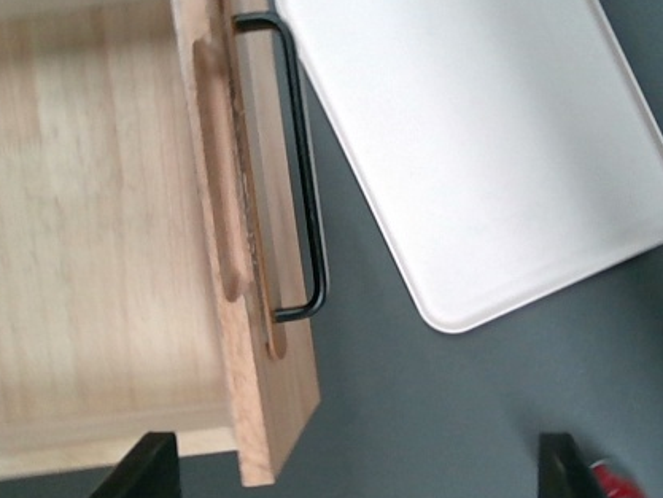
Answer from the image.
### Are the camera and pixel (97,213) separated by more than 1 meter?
No.

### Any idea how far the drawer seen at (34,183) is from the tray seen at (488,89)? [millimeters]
Approximately 389 millimeters.

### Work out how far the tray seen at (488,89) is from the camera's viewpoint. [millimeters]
Approximately 567 millimeters.

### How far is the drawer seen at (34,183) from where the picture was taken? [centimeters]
Approximately 41.9 centimeters.

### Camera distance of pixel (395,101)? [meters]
Approximately 0.583 meters.

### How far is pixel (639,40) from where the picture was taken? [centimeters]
Approximately 54.2 centimeters.

